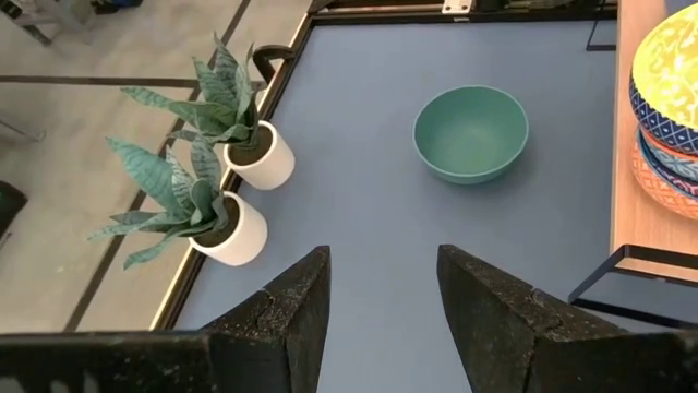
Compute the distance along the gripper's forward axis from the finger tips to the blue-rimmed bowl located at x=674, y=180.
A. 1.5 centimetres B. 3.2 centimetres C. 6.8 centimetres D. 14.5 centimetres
D
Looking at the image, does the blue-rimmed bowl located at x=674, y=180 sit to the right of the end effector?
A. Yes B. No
A
